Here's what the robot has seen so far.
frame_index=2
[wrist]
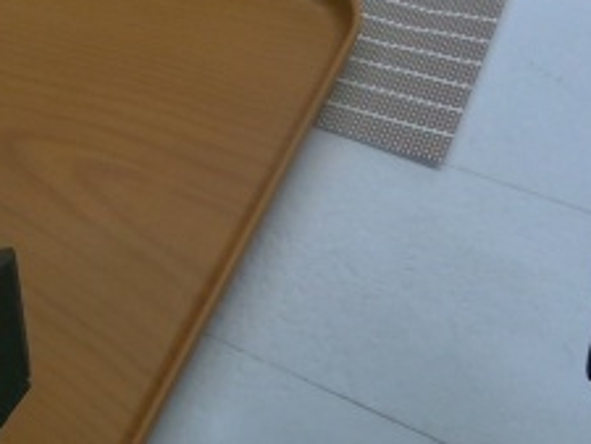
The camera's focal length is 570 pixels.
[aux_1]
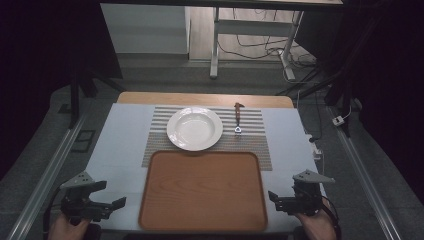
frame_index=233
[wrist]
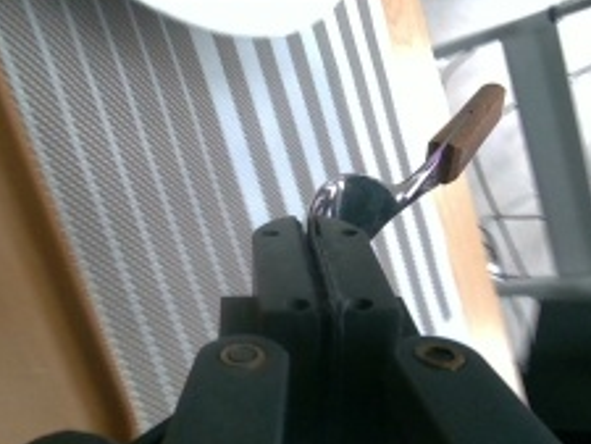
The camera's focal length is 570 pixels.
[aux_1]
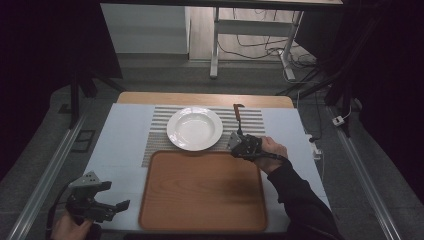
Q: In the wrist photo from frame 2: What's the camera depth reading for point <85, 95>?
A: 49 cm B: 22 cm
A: B
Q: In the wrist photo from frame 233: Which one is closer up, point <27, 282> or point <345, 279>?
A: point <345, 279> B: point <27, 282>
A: A
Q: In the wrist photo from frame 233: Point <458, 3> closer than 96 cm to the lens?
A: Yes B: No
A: B
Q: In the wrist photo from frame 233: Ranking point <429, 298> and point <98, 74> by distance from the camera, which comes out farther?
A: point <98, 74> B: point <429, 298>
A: B
